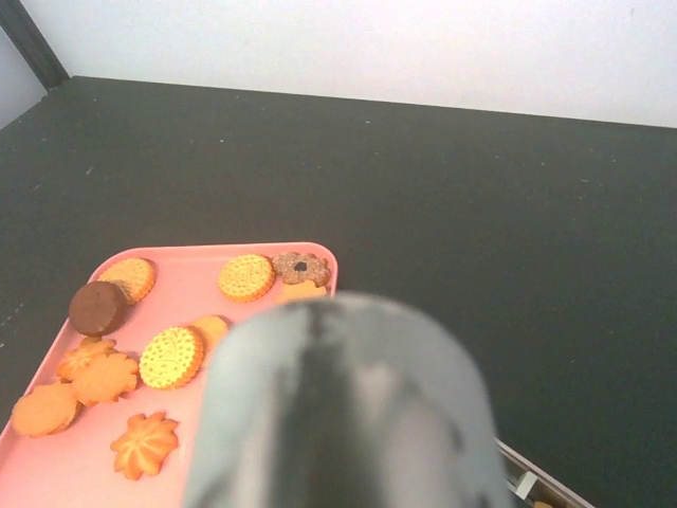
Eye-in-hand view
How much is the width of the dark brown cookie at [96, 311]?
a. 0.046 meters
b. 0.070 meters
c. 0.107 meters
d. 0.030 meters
a

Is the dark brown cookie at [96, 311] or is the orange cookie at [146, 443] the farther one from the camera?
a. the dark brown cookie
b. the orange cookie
a

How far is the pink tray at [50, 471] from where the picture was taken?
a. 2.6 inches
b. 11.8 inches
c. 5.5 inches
b

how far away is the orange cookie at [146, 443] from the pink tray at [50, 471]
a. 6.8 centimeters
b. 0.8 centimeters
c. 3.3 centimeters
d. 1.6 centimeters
a

